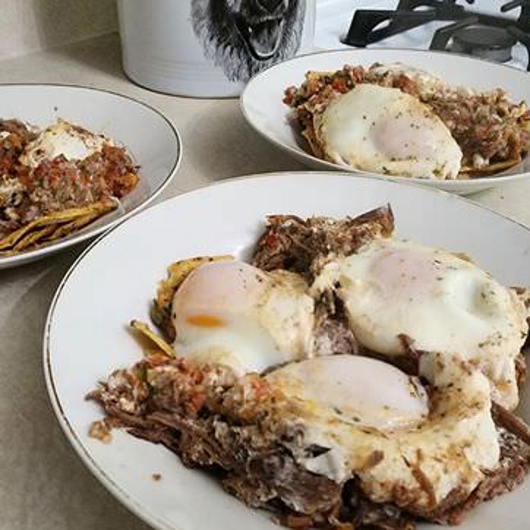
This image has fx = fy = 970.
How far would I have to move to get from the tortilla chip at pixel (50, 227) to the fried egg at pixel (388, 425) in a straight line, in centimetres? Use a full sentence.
Taking depth into account, the tortilla chip at pixel (50, 227) and the fried egg at pixel (388, 425) are 24.6 cm apart.
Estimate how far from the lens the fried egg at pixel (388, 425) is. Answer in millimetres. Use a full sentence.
The fried egg at pixel (388, 425) has a depth from the camera of 462 mm.
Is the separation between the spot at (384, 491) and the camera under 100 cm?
yes
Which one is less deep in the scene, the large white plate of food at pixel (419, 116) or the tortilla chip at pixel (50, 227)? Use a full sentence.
In this photo, of the large white plate of food at pixel (419, 116) and the tortilla chip at pixel (50, 227), the one closer to the camera is the tortilla chip.
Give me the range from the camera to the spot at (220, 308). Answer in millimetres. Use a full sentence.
From where the picture was taken, the spot at (220, 308) is about 511 mm away.
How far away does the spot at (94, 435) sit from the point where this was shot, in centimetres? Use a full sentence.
The spot at (94, 435) appears at a camera distance of 44.6 cm.
